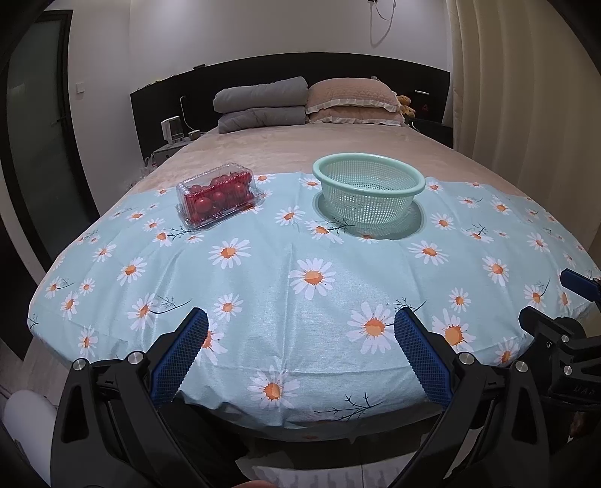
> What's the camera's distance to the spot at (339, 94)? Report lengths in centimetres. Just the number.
131.5
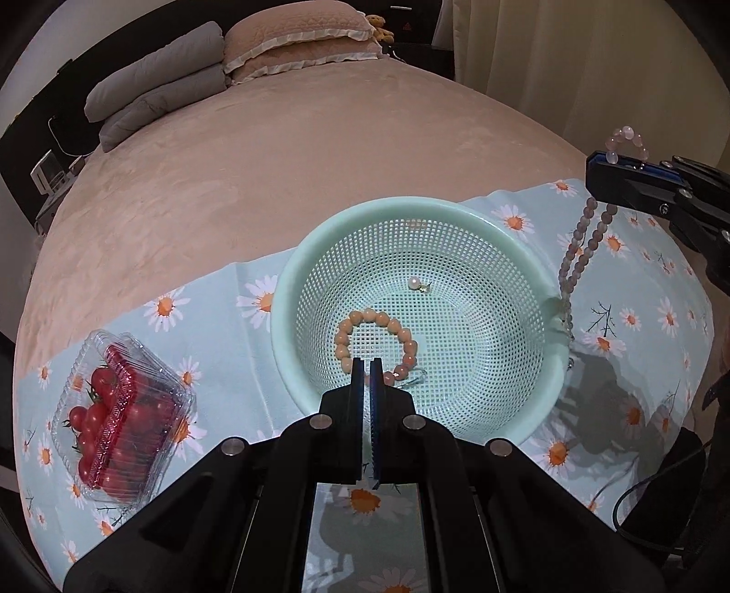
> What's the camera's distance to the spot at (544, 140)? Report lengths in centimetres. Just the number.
50.3
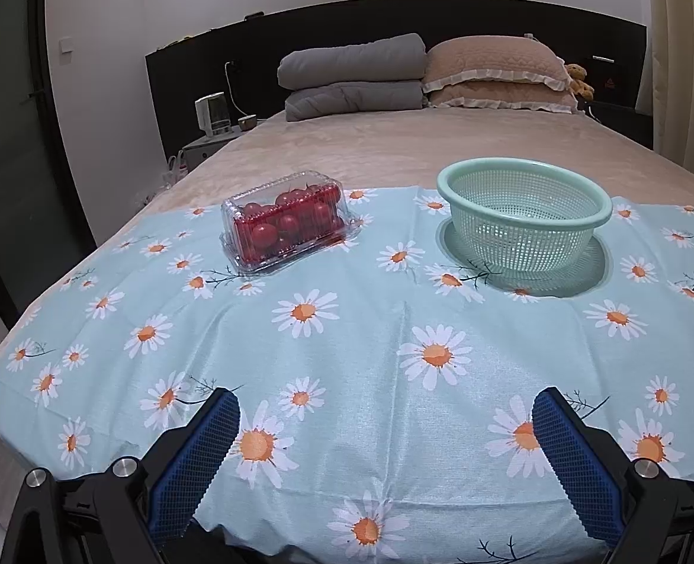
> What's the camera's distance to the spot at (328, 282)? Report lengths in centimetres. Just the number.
38.3
